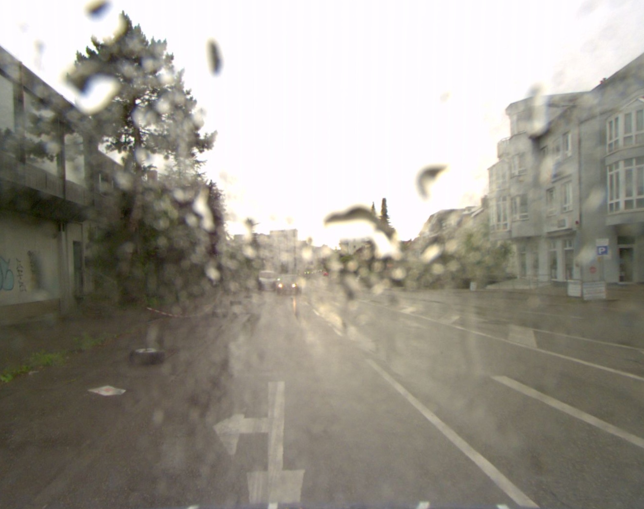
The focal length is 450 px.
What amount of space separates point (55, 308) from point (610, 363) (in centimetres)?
1657

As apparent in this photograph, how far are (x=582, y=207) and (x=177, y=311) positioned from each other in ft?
71.1

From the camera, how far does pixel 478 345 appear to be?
389 inches

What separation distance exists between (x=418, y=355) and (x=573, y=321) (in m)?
7.61

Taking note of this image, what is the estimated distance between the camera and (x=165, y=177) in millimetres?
32608

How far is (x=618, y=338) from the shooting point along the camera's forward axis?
34.2ft

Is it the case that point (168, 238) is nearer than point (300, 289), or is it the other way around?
point (168, 238)

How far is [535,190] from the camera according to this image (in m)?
30.9

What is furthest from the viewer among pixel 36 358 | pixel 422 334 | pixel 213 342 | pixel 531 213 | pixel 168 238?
pixel 531 213

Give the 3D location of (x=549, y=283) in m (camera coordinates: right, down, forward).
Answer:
(13.70, 1.89, 29.10)

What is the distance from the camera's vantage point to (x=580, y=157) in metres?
25.8

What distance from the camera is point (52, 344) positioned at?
956 centimetres

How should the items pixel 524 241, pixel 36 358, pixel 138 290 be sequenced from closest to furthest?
pixel 36 358 < pixel 138 290 < pixel 524 241

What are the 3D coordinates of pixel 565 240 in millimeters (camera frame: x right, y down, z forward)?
(13905, -710, 27844)

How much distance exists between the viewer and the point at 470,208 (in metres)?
72.9

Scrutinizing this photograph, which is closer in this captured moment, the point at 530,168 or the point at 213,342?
the point at 213,342

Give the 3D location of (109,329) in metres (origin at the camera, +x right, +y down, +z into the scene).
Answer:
(-6.33, 2.22, 12.51)

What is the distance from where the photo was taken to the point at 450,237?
63227 millimetres

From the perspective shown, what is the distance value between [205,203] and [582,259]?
2216cm

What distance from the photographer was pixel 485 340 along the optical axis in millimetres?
10576

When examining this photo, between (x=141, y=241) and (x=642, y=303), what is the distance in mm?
21088

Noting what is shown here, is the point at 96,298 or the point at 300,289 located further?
the point at 300,289

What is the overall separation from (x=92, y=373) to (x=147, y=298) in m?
13.8
